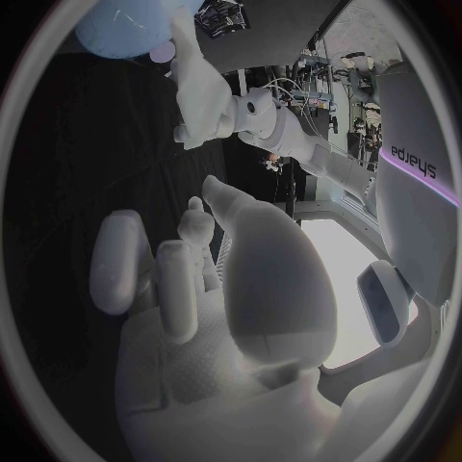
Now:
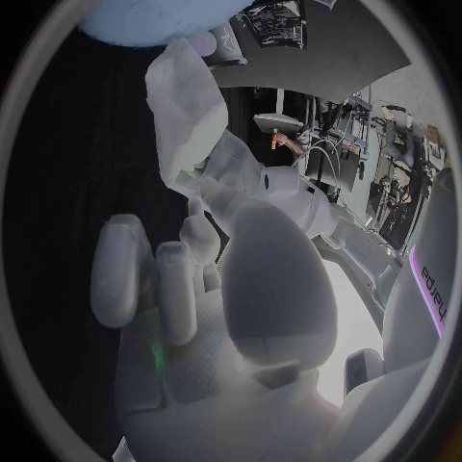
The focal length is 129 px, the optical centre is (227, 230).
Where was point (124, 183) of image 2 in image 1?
[114, 199]
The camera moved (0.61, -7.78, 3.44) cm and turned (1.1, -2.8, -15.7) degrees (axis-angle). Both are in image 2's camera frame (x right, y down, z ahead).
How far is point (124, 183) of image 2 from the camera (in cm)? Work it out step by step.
In image 1: (114, 199)
Lens distortion: too large to triangulate
Depth ≈ 49.0 cm
